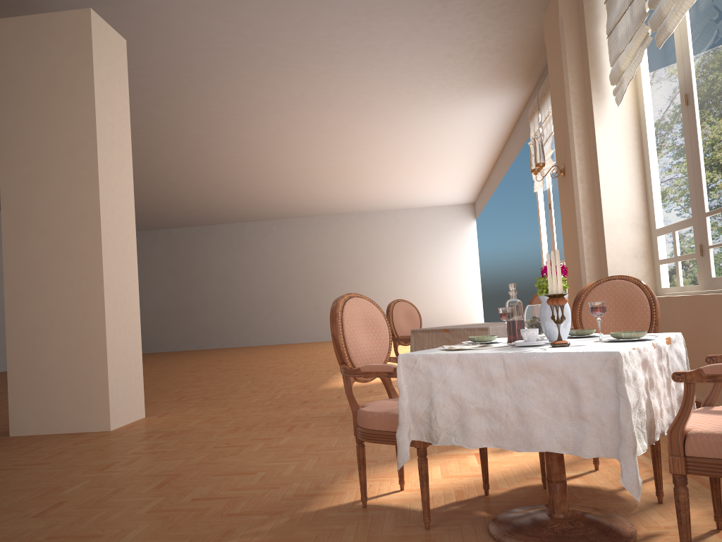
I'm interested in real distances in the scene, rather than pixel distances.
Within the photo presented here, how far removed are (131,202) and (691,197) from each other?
470cm

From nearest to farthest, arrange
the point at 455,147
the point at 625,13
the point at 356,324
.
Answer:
the point at 356,324 → the point at 625,13 → the point at 455,147

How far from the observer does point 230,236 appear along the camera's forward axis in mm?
20256

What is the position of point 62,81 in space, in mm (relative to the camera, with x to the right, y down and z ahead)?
(-2573, -1697, 5388)

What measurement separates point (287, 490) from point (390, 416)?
0.88m

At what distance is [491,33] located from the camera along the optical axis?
7363mm

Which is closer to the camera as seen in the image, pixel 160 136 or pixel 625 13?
pixel 625 13

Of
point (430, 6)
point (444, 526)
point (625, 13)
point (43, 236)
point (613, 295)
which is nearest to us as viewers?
point (444, 526)

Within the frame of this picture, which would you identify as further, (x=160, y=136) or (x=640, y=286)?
(x=160, y=136)

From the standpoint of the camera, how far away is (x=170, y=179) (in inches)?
535

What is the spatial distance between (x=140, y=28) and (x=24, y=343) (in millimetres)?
3506

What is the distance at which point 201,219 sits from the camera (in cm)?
1903

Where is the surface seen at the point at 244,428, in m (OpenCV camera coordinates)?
(-0.91, 1.17, 4.89)

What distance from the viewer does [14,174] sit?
539 centimetres

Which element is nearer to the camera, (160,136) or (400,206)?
(160,136)

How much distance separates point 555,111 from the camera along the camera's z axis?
222 inches

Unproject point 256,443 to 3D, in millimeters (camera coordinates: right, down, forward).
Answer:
(-711, 1119, 4247)

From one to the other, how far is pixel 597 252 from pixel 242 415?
3340 millimetres

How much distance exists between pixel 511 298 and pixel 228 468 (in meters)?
2.09

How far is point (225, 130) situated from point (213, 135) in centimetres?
31

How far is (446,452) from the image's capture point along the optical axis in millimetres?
3610

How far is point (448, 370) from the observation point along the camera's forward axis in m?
2.11

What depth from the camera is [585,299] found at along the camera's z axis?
3.10 meters
